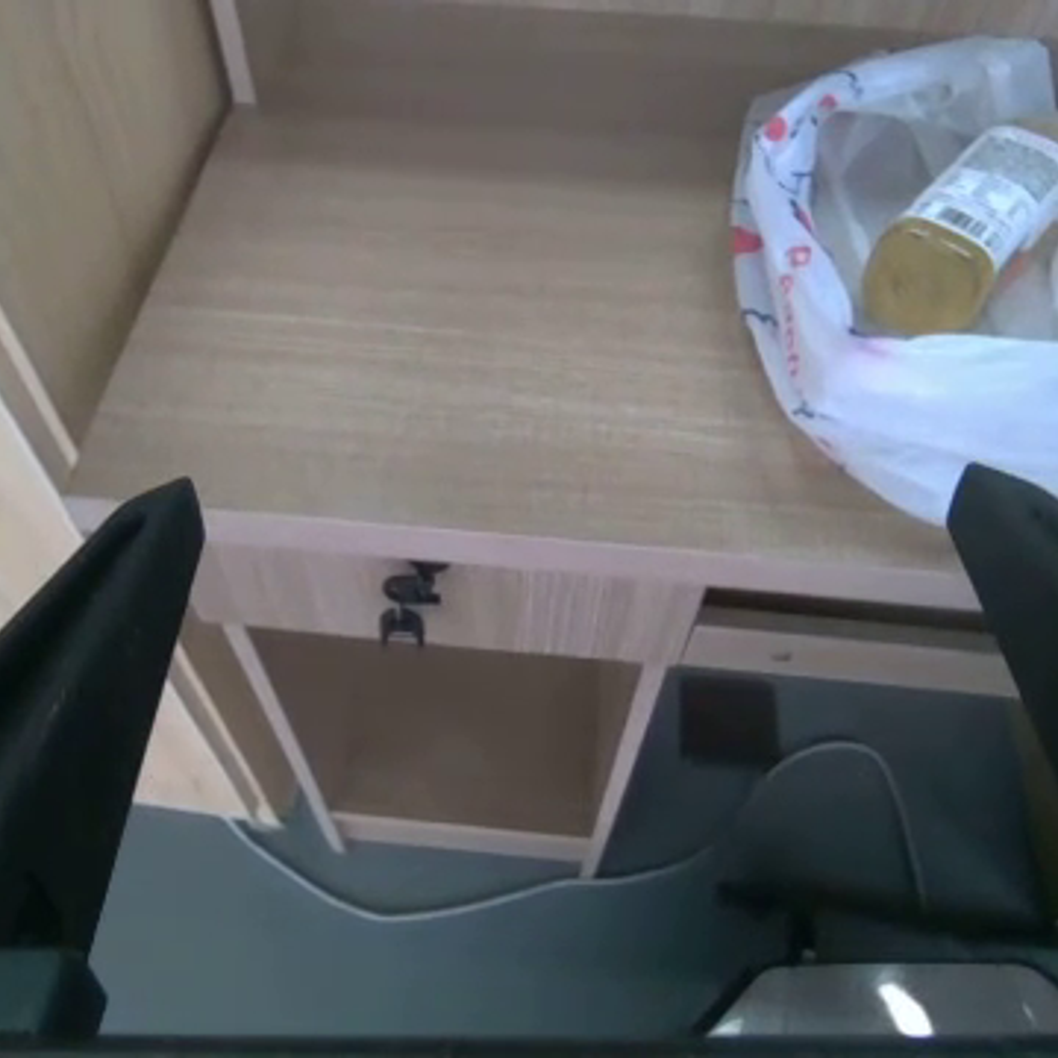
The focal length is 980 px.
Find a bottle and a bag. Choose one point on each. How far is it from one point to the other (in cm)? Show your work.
Bottle: pixel (983, 216), depth ≈ 50.3 cm
Bag: pixel (1000, 395), depth ≈ 40.9 cm
Offset in the image plane ≈ 11.6 cm
Depth offset = 50.3 - 40.9 = 9.4 cm
Distance = √(offset in the image plane² + depth offset²) = √(11.6² + 9.4²) = 14.9 cm
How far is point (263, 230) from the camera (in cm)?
58.0
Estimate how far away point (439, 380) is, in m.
0.515
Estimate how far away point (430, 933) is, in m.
1.042
